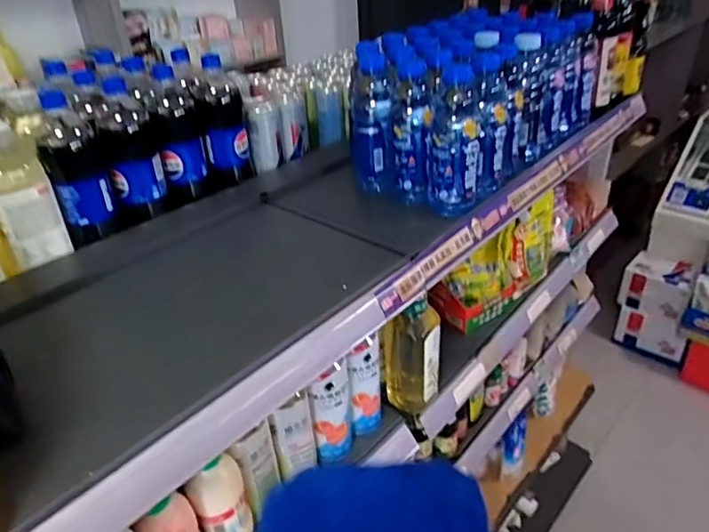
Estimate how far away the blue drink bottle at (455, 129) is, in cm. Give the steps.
Edge pixels: (460, 62), (451, 215)
Physical size: about 21.7 cm
Size in pixels = sqrt((460 - 451)^2 + (215 - 62)^2) = 153 px
Focal length: about 540 px
Depth = focal length * physical size / size in pixels = 540 * 21.7 / 153 = 76.6 cm
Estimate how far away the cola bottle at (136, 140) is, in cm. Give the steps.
Edge pixels: (110, 74), (149, 219)
Physical size: about 21.9 cm
Size in pixels = sqrt((149 - 110)^2 + (219 - 74)^2) = 150 px
Depth = focal length * physical size / size in pixels = 540 * 21.9 / 150 = 78.8 cm
